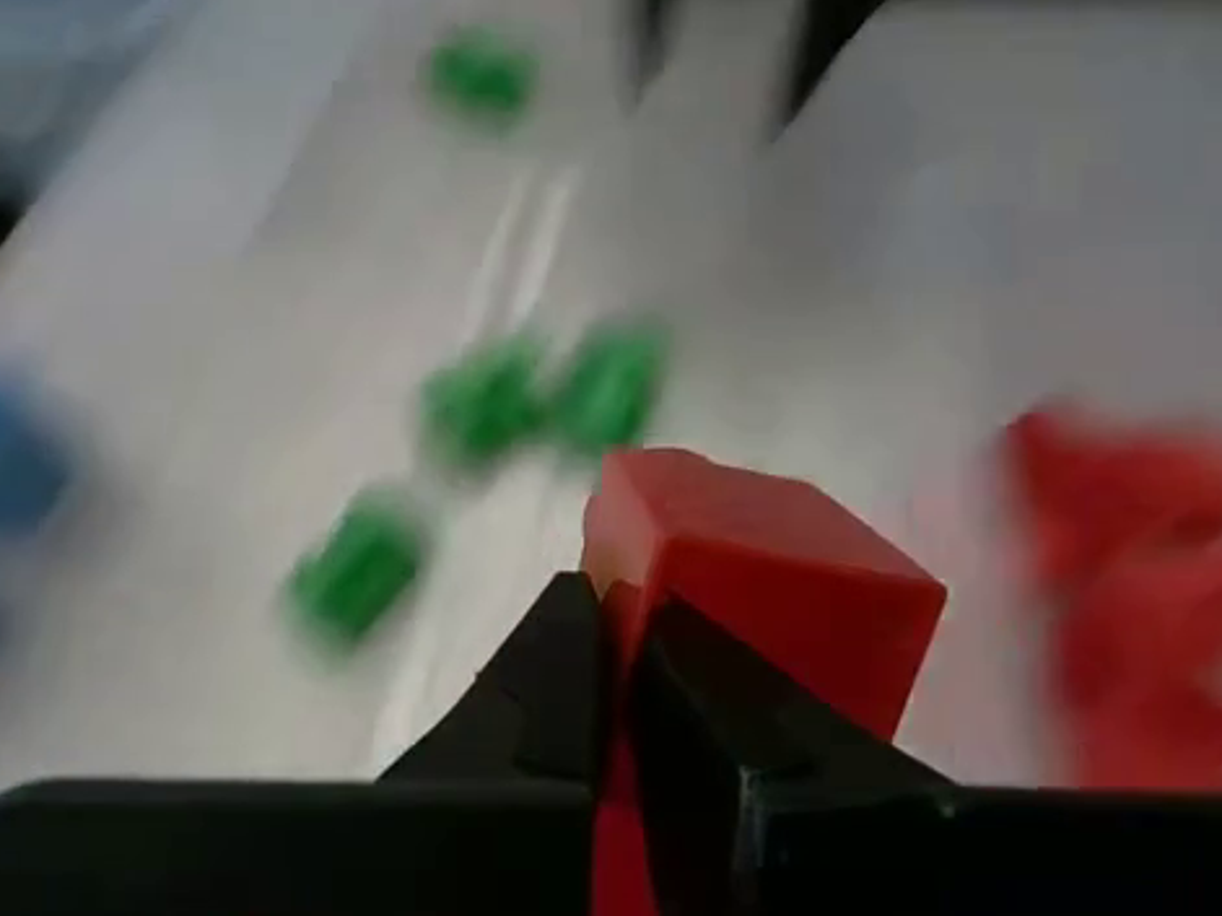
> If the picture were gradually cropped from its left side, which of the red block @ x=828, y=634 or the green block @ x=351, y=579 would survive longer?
the red block
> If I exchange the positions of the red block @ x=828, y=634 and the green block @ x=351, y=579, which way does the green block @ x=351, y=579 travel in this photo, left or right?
right
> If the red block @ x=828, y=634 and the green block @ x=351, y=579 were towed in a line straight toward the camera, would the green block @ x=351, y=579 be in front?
no
